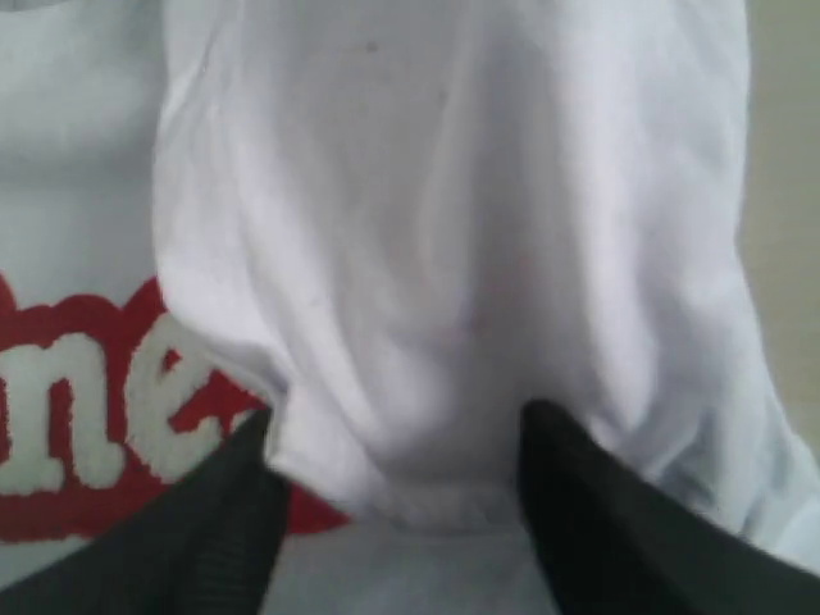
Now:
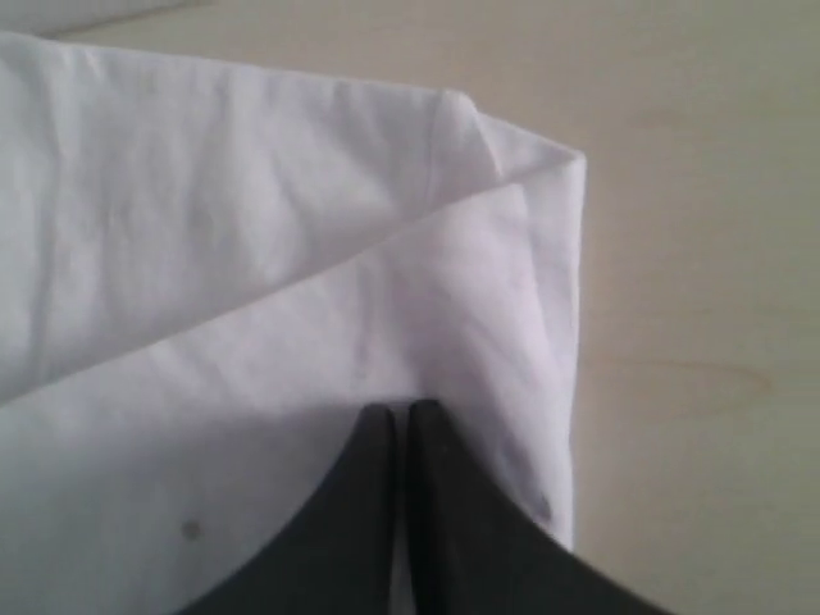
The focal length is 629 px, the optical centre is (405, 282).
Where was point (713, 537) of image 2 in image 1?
out of view
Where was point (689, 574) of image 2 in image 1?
out of view
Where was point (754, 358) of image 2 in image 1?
out of view
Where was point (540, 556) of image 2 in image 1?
on the gripper
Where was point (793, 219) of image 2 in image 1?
out of view
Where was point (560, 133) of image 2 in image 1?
out of view
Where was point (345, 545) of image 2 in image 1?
on the gripper
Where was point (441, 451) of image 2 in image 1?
on the gripper
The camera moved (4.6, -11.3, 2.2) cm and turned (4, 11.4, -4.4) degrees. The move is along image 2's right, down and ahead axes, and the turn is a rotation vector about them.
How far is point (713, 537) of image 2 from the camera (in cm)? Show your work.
Same point in image 1: out of view, so can't triangulate
Depth by eye ≈ 11.1 cm
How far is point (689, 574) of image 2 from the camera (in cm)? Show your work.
Same point in image 1: out of view, so can't triangulate
Depth by eye ≈ 11.1 cm
